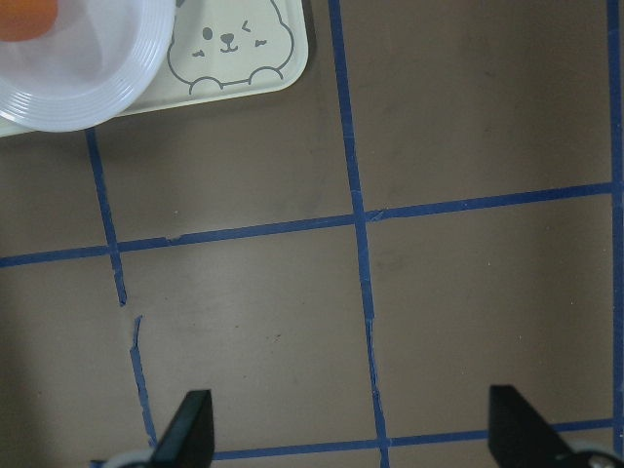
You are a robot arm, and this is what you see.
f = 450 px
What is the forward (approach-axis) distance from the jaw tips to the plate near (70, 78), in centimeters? 28.1 centimeters.
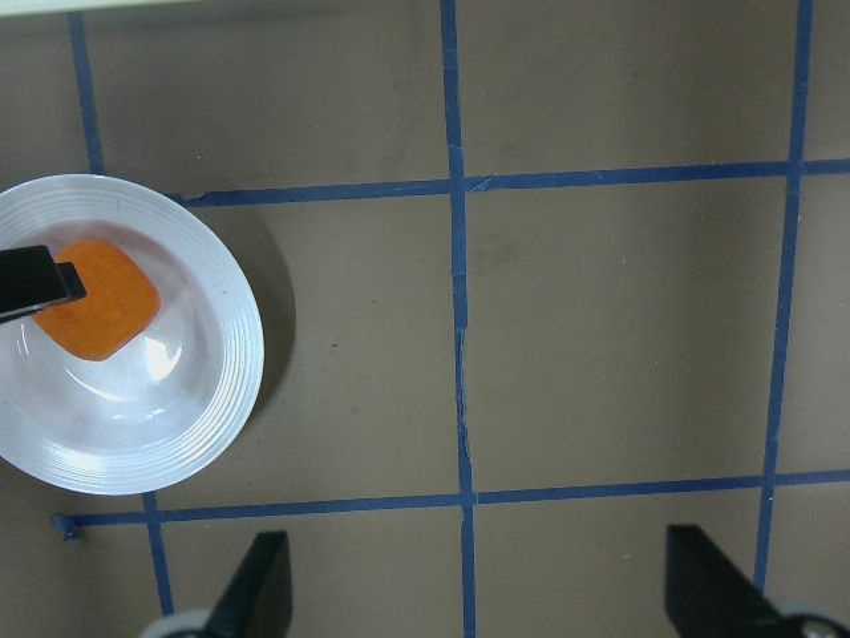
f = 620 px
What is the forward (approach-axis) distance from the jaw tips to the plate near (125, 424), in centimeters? 28.4 centimeters.
